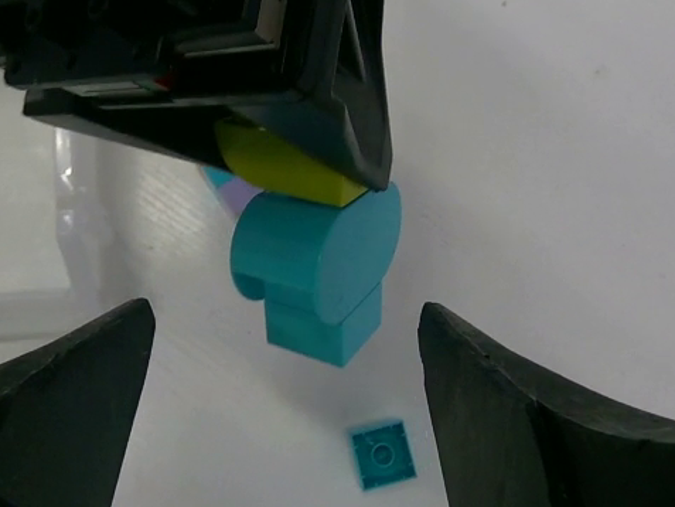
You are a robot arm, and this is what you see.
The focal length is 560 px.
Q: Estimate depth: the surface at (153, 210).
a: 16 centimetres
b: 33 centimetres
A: b
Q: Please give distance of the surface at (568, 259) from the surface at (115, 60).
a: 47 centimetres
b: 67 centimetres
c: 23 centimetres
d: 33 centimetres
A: d
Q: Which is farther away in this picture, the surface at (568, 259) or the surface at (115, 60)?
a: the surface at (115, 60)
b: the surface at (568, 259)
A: b
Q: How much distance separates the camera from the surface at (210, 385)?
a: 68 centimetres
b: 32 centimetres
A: b
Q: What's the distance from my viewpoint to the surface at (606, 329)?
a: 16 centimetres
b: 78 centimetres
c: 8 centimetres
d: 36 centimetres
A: d
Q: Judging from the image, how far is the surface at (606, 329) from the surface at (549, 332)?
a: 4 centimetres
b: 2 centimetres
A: a
